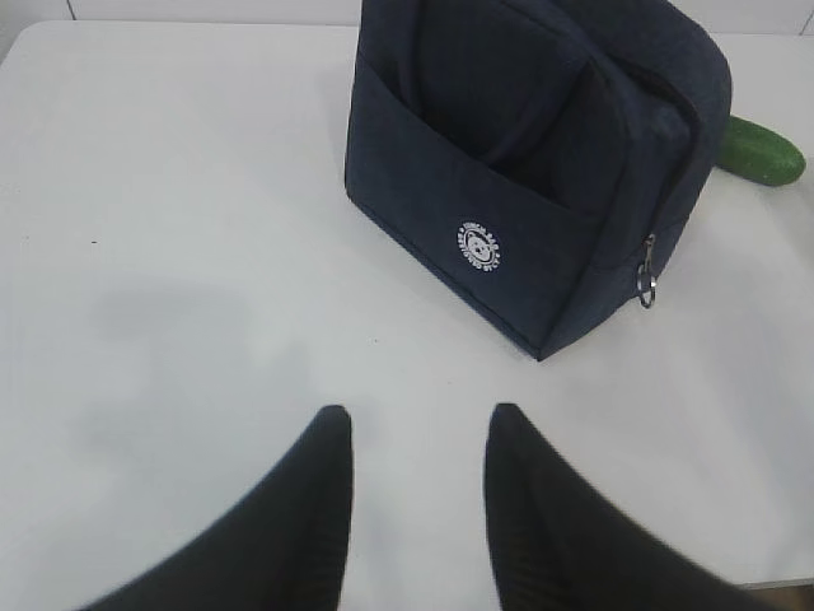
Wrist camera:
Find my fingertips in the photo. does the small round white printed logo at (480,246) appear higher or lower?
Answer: higher
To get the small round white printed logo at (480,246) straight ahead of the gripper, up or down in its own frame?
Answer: down
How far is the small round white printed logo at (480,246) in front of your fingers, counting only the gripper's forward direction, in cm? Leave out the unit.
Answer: 26.4
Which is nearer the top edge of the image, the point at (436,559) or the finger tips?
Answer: the finger tips
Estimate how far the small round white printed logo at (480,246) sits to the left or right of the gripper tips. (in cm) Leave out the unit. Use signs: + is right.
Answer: +4.1
